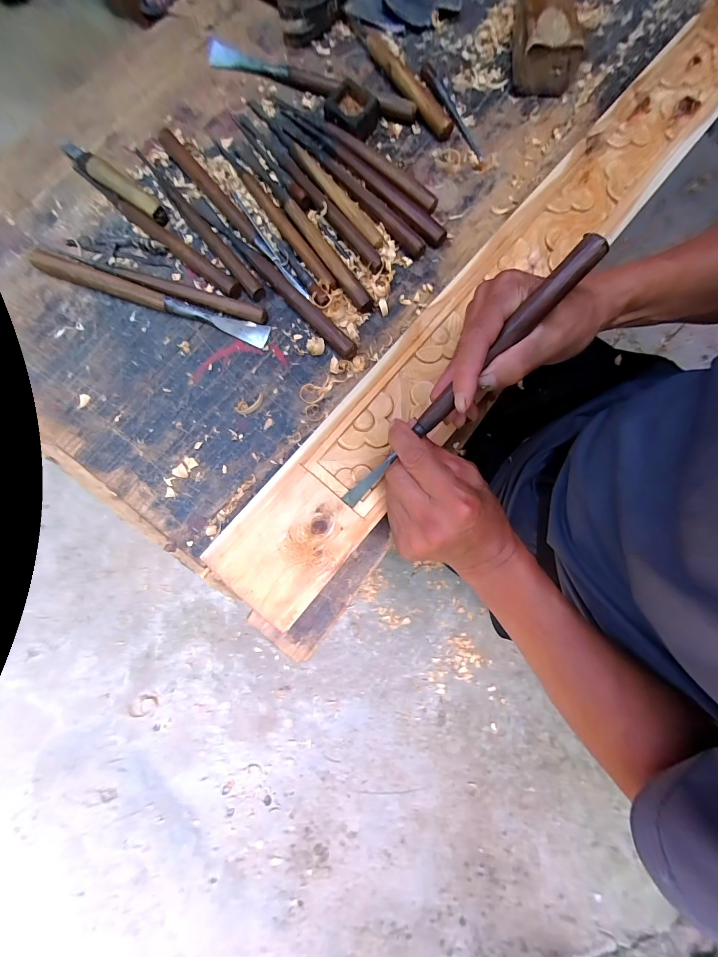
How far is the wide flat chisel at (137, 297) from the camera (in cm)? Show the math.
Opposite edges: (31, 252), (270, 337)
Physical span ≈ 26.2 cm
Span in the image = √((270 − 31)² + (337 − 252)²) = 254 px
Focal length ≈ 350 px
Depth = focal length × physical span / span in the image = 350 × 26.2 / 254 = 36.1 cm
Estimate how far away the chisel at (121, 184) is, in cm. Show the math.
Opposite edges: (61, 147), (168, 216)
Physical span ≈ 13.8 cm
Span in the image = √((168 − 61)² + (216 − 147)²) = 127 px
Depth = focal length × physical span / span in the image = 350 × 13.8 / 127 = 38.0 cm
